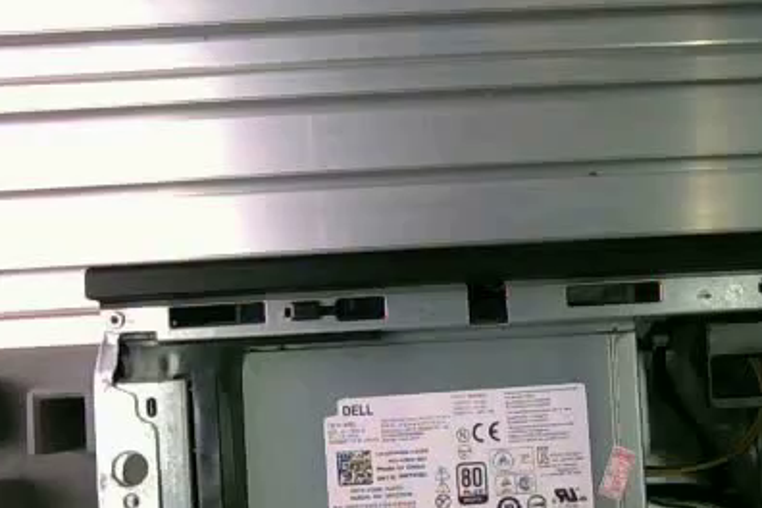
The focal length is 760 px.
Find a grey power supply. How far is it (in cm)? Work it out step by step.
Position in the image: (431, 476)
Edge pixels: (250, 477), (624, 458)
Apparent size = sqrt((624 - 250)^2 + (477 - 458)^2) = 374 px
Physical size ≈ 11.0 cm
Distance = focal length * physical size / apparent size = 760 * 11.0 / 374 = 22.4 cm
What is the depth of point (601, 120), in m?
0.386
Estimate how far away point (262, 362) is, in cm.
22.2
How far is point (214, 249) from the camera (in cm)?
37.9
